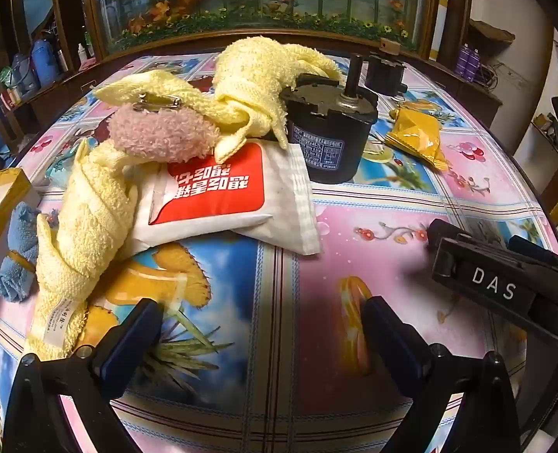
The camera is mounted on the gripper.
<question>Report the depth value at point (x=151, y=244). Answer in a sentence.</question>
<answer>Seen from the camera, point (x=151, y=244) lies at a depth of 0.118 metres.</answer>
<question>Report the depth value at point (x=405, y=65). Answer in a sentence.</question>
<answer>Seen from the camera, point (x=405, y=65) lies at a depth of 0.418 metres.</answer>
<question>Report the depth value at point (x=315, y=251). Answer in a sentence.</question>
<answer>Seen from the camera, point (x=315, y=251) lies at a depth of 0.128 metres.</answer>
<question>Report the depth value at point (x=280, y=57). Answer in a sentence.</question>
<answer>Seen from the camera, point (x=280, y=57) lies at a depth of 0.130 metres.</answer>
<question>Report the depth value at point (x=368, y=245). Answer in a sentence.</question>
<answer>Seen from the camera, point (x=368, y=245) lies at a depth of 0.142 metres.</answer>
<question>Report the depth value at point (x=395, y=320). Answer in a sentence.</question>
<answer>Seen from the camera, point (x=395, y=320) lies at a depth of 0.086 metres.</answer>
